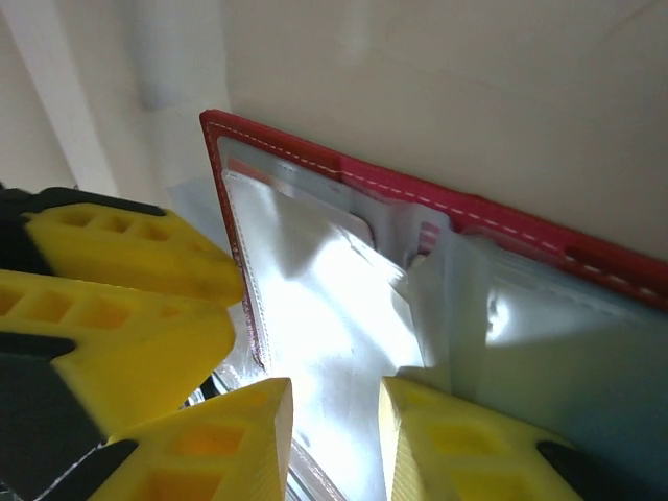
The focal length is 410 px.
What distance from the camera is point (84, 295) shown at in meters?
0.099

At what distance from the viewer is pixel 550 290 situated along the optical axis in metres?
0.056

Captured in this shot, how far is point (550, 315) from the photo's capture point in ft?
0.190

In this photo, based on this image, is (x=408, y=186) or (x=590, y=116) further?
(x=408, y=186)

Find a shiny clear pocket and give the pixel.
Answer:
(324,303)

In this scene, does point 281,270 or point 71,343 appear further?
point 281,270

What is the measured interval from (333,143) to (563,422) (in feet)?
0.210

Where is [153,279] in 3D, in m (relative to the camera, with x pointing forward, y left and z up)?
(0.127, 0.055, -0.009)

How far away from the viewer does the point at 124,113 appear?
8.10 inches

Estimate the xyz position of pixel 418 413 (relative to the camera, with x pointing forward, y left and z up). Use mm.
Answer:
(72, -15, -29)

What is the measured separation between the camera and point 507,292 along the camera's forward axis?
6.1 centimetres

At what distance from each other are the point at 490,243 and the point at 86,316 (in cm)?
9.0

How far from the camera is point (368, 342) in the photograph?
0.099 m

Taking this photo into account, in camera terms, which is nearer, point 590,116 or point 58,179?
point 590,116

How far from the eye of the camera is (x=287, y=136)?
3.74 inches

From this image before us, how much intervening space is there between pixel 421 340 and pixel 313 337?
5.0cm

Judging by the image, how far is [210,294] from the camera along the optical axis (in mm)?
130

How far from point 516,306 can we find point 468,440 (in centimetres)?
2.7
